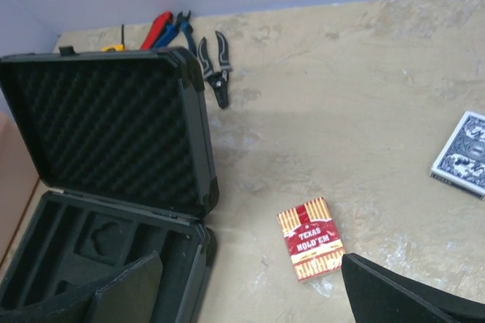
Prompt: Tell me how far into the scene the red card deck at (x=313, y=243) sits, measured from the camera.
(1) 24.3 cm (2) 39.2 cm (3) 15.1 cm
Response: 2

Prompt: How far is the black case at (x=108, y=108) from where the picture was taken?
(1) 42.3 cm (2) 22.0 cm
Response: 1

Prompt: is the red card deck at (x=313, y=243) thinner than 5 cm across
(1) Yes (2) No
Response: 2

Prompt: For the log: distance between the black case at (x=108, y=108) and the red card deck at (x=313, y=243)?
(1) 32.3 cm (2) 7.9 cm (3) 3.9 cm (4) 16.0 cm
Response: 1

